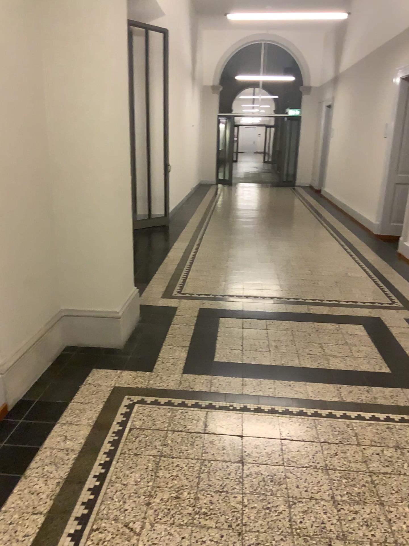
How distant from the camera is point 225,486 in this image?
2033 mm

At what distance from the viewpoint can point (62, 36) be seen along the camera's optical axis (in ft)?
9.27

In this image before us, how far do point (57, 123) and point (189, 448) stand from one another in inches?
84.7

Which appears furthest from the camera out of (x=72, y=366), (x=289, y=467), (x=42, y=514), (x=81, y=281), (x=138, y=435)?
(x=81, y=281)

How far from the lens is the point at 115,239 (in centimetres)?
317

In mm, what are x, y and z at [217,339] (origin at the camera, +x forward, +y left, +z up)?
(3533, -107, -563)

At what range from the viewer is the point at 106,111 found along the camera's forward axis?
2938 mm

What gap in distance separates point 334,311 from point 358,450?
1926 millimetres

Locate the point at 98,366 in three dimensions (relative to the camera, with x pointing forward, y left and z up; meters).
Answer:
(3.07, 0.72, -0.68)

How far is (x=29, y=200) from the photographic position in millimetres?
2715

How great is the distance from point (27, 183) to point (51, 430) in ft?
4.62

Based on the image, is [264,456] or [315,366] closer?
[264,456]

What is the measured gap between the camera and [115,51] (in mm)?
2854

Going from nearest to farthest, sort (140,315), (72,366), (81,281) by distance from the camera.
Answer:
(72,366)
(81,281)
(140,315)

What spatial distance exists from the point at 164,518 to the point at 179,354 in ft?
4.84

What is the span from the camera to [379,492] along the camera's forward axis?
6.64 ft

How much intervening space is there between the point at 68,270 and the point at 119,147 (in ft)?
3.12

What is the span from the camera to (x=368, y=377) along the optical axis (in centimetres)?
300

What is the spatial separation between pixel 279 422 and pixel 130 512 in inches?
38.6

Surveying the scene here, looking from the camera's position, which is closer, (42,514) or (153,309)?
(42,514)

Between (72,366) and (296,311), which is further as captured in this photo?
(296,311)

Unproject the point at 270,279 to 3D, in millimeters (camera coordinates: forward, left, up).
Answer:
(4910, -726, -135)

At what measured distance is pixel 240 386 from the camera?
9.45ft
